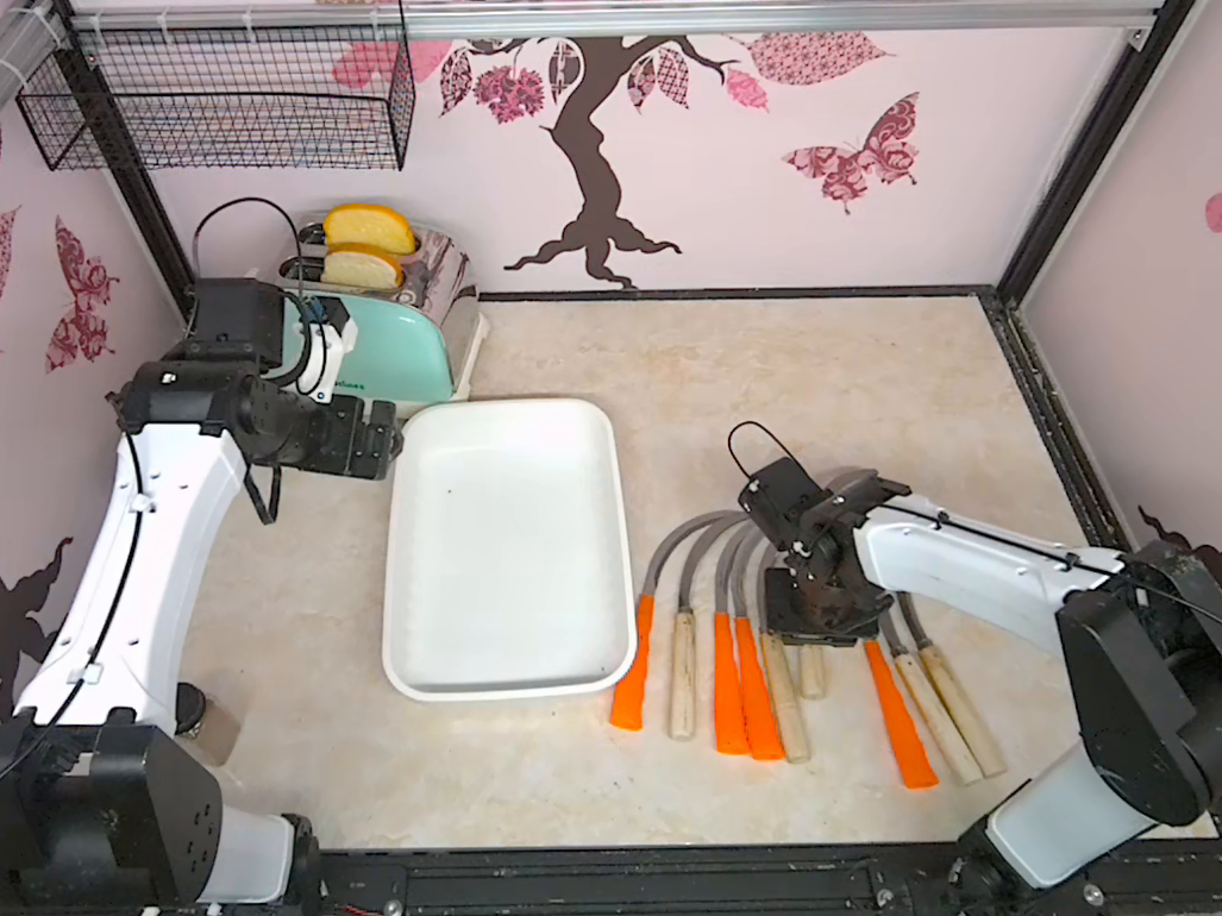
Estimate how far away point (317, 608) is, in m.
0.941
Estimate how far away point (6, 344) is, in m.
0.860
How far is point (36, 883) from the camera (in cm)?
42.9
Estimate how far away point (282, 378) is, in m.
0.681
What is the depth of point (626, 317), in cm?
122.5
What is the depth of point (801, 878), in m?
0.780
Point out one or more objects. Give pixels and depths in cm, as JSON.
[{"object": "small glass spice jar", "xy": [196, 719], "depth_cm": 77.4}, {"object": "mint green toaster", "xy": [401, 352], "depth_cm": 100.3}, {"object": "black wire basket", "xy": [183, 115], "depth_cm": 107.8}, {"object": "white plastic storage tray", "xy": [508, 577], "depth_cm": 94.1}]
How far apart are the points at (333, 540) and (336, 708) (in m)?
0.189
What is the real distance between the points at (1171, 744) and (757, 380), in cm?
72.3
